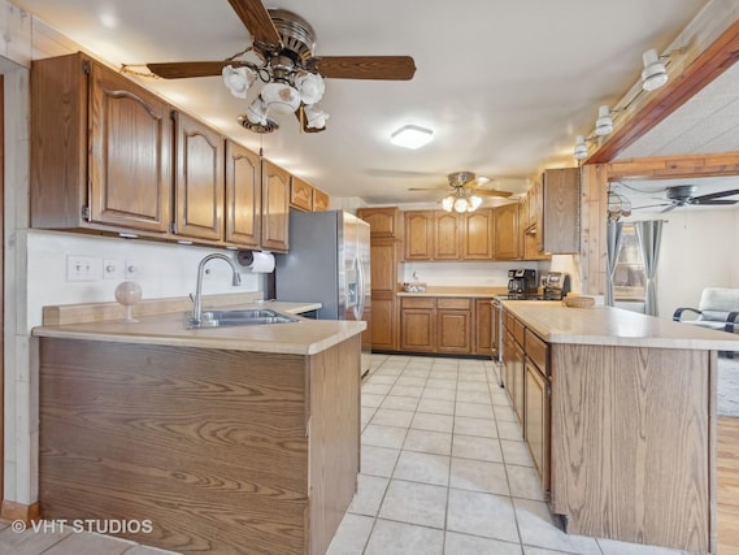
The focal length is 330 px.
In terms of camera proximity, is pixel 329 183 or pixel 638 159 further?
pixel 329 183

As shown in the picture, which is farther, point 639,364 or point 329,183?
point 329,183

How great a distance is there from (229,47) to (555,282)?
3415 mm

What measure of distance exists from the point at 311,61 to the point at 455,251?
11.8 feet

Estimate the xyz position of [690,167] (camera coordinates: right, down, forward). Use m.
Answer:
(2.50, -0.86, 2.47)

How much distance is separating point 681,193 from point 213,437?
4.95 metres

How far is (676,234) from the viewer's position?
5.27 m

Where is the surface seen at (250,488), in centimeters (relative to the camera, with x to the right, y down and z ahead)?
(-44, 79, 125)

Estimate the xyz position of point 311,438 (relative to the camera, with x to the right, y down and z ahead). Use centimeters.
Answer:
(-21, 57, 119)

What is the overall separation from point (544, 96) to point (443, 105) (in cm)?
63

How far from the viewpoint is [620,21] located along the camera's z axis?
141 cm

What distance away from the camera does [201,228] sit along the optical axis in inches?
79.9

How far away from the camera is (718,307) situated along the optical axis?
460 centimetres

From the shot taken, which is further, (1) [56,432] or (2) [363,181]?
(2) [363,181]

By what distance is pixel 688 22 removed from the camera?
1.39m

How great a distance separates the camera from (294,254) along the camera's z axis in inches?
123

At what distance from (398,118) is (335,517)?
2.41m

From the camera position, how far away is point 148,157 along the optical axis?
1696 mm

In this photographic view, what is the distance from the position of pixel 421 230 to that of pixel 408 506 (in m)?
3.70

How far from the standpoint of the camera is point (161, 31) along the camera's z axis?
1.61 m

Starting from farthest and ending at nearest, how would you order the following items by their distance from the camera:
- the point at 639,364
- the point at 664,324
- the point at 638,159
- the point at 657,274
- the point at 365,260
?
the point at 657,274
the point at 365,260
the point at 638,159
the point at 664,324
the point at 639,364

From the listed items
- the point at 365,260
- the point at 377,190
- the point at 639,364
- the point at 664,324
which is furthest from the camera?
the point at 377,190

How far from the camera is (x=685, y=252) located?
206 inches
